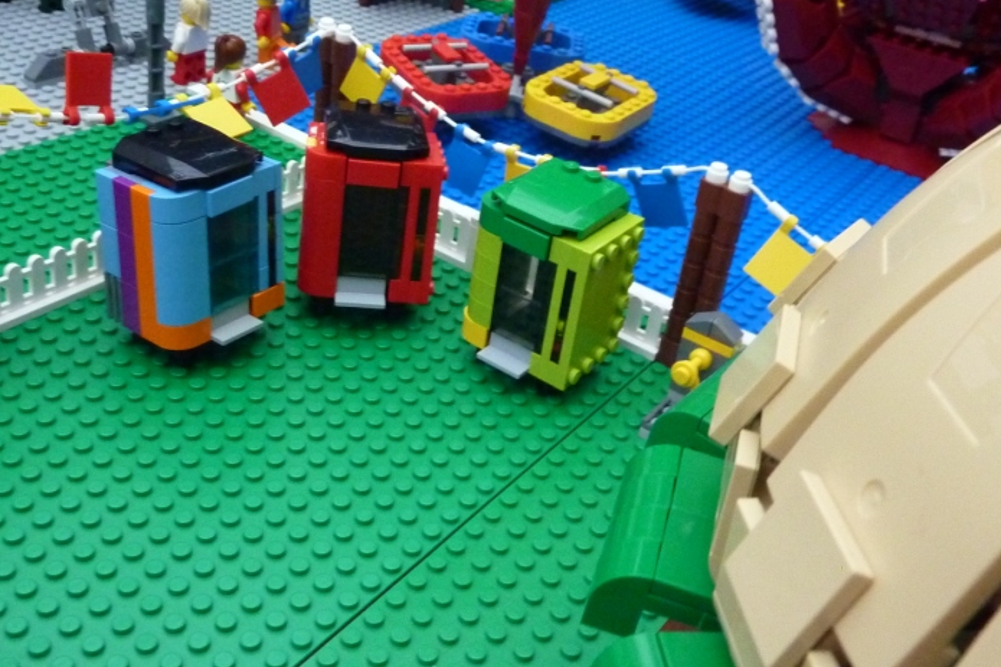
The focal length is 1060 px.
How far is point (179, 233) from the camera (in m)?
0.312
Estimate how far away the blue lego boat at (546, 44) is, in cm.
56.1
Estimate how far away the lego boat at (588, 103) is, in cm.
48.8
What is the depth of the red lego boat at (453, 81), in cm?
49.4
